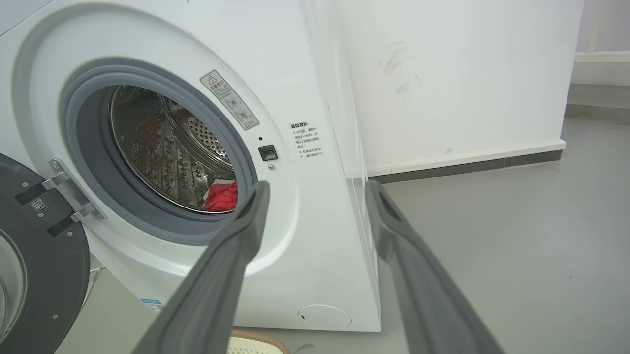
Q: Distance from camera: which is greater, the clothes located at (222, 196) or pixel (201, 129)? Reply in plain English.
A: That would be pixel (201, 129).
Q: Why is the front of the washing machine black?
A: The front of the washing machine is actually white, not black.
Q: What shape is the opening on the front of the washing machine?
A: The opening is round.
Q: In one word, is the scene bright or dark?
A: Bright
